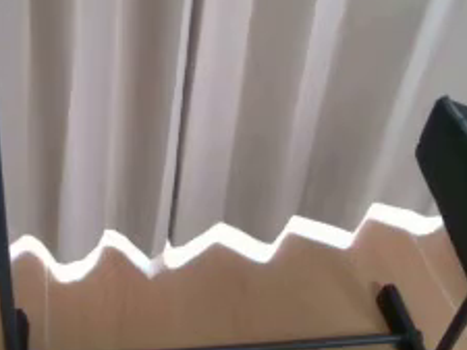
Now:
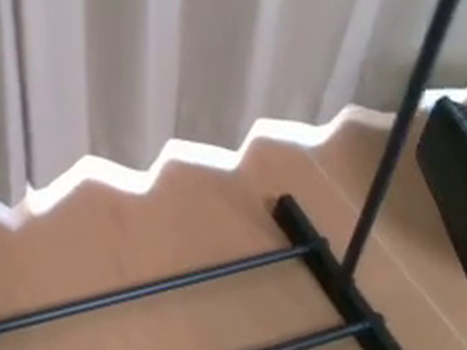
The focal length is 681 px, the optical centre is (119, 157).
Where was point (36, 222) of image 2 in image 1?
[169, 275]
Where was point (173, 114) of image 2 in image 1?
[300, 197]
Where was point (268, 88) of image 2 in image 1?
[389, 178]
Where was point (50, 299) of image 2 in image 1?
[174, 341]
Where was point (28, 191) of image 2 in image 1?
[166, 247]
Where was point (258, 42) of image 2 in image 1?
[385, 150]
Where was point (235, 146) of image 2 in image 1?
[351, 227]
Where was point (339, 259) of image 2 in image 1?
out of view
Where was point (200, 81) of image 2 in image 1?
[328, 174]
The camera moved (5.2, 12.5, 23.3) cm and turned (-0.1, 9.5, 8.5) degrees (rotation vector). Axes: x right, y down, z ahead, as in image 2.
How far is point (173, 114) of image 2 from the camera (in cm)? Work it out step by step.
Match in image 1: (300, 197)
Lens distortion: small
With the camera's turn undone = (300, 197) rotated by (0.1, -9.5, -8.5) degrees = (187, 176)
Parallax in y = 176 - 114 = 62 px
Pixels from centre = 176 - 157 = 19 px
Depth = (focal length · move down - pixels from centre · move ahead) / parallax = (681 · 12.5 - 19 · 23.3) / 62 = (8512.5 - 442.7) / 62 = 8069.8 / 62 = 130.2 cm
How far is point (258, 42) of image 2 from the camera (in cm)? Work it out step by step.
Match in image 1: (385, 150)
Lens distortion: small
With the camera's turn undone = (385, 150) rotated by (0.1, -9.5, -8.5) degrees = (258, 120)
Parallax in y = 120 - 42 = 78 px
Pixels from centre = 120 - 157 = -37 px
Depth = (focal length · move down - pixels from centre · move ahead) / parallax = (681 · 12.5 - (-37) · 23.3) / 78 = (8512.5 - (-862.1)) / 78 = 9374.6 / 78 = 120.2 cm
